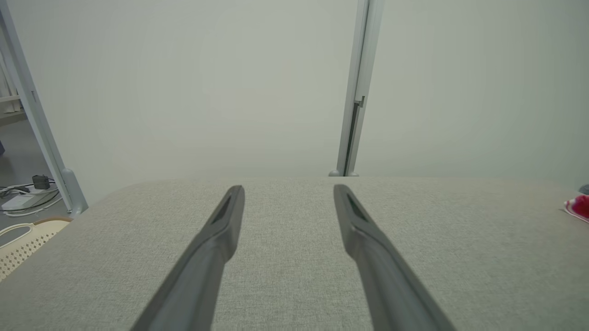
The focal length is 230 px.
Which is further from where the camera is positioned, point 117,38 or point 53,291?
point 117,38

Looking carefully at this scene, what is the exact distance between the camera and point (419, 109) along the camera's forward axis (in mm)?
733

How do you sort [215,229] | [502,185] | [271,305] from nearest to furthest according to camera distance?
[215,229] → [271,305] → [502,185]

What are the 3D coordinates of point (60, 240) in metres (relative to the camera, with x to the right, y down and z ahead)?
(-0.338, 0.095, 0.311)

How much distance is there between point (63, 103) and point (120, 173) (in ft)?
0.89

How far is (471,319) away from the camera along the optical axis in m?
0.21

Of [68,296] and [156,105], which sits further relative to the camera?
[156,105]

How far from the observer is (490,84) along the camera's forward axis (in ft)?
2.29

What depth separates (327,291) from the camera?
23.3cm

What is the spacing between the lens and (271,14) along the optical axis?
2.010 ft

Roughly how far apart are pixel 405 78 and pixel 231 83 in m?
0.54

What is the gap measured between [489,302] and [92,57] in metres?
1.01

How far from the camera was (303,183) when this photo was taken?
0.47 metres

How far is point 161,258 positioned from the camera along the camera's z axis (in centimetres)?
26.9

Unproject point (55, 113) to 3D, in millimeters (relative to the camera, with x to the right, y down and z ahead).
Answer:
(-770, -200, 695)

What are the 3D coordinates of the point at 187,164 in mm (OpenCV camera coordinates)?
(-379, -37, 800)

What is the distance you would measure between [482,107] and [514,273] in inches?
27.28

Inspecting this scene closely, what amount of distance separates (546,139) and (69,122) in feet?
5.47

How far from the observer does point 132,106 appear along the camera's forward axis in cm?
70.1

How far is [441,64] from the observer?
672 millimetres

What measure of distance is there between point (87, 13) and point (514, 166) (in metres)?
1.49

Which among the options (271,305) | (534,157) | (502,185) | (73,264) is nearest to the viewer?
(271,305)

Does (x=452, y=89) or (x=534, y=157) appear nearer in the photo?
(x=452, y=89)
